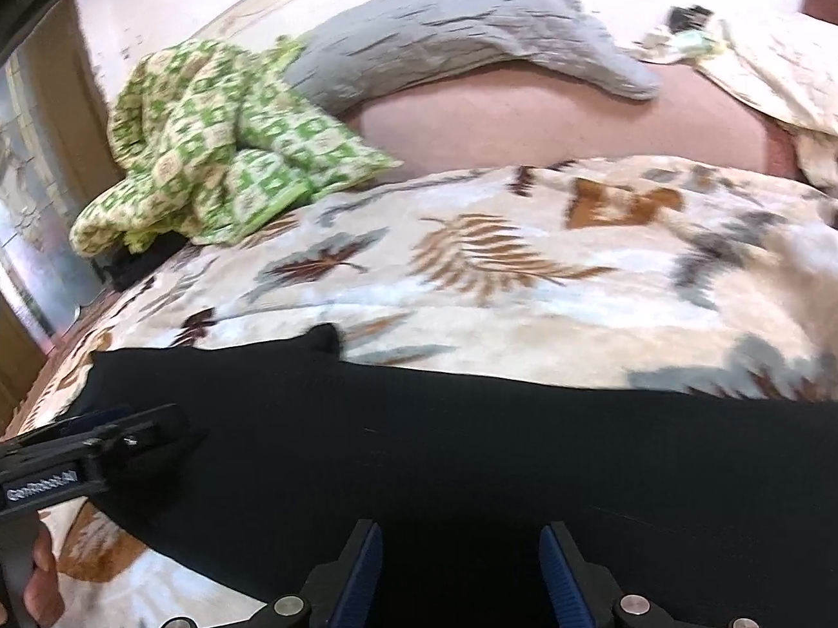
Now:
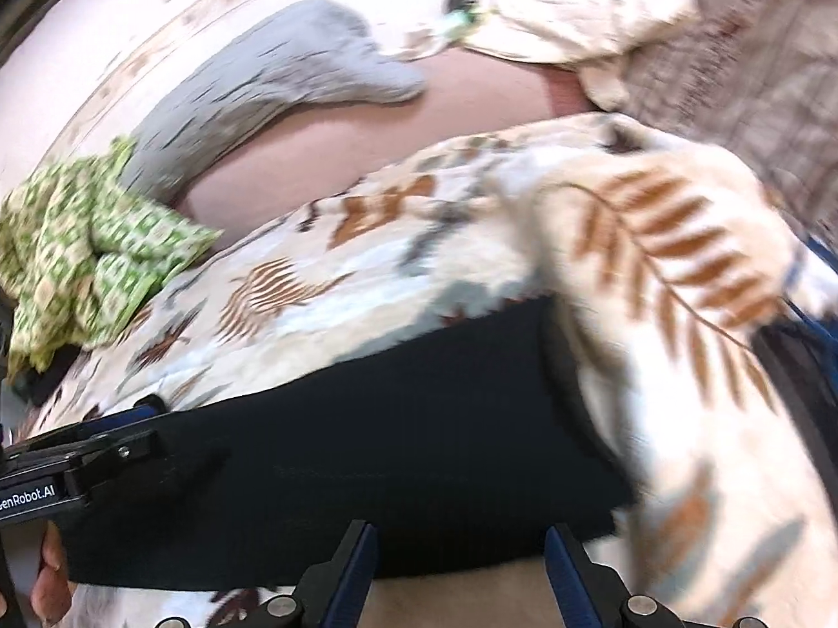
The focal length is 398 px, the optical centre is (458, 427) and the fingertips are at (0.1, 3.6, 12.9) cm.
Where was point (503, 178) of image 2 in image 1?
[798, 245]
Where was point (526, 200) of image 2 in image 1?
[833, 286]
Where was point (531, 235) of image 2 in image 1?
[823, 319]
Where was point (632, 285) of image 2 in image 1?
out of view
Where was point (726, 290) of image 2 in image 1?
out of view
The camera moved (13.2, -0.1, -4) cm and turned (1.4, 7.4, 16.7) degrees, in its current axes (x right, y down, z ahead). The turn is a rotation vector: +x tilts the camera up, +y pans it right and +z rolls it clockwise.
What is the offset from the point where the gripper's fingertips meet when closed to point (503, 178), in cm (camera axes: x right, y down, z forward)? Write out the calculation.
In image 1: (798, 245)
Lens distortion: too large to triangulate
Estimated depth ~ 24.6 cm
Right of the camera ~ 3.2 cm
Down from the camera ~ -18.1 cm
From the fingertips = (right, down, depth) - fingertips = (3.2, -18.1, 24.6) - (0.1, 3.6, 12.9) = (3.1, -21.7, 11.7) cm
Is that point where the fingertips would close? no
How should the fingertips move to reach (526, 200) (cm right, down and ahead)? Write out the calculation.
In image 1: (833, 286)
Lens distortion: too large to triangulate
Estimated depth ~ 21.5 cm
Right of the camera ~ 4.2 cm
Down from the camera ~ -14.1 cm
From the fingertips = (right, down, depth) - fingertips = (4.2, -14.1, 21.5) - (0.1, 3.6, 12.9) = (4.1, -17.7, 8.6) cm
Is that point where the fingertips would close? no
